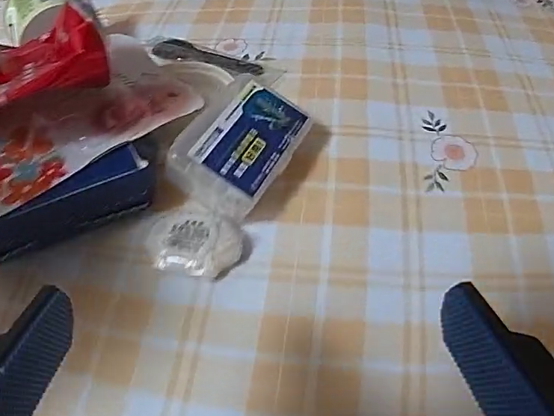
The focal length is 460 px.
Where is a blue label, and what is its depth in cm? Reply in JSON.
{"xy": [248, 139], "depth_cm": 24.8}
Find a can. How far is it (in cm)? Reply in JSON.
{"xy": [28, 75], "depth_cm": 21.3}
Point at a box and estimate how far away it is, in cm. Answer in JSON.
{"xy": [50, 206], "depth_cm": 21.6}
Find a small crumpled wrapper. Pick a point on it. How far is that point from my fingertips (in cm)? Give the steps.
Where the fingertips would meet: pixel (263, 289), depth ≈ 12.9 cm
Small crumpled wrapper: pixel (196, 244), depth ≈ 22.7 cm
Ahead = object depth − fingertip depth = 22.7 − 12.9 = 9.8 cm
Right of the fingertips ≈ -3.3 cm
Down from the fingertips ≈ 0.5 cm
Straight-line distance = √(ahead² + right² + down²) = √(9.8² + (-3.3)² + 0.5²) = 10.4 cm
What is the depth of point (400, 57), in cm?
34.3
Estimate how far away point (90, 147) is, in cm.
23.8
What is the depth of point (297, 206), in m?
0.255
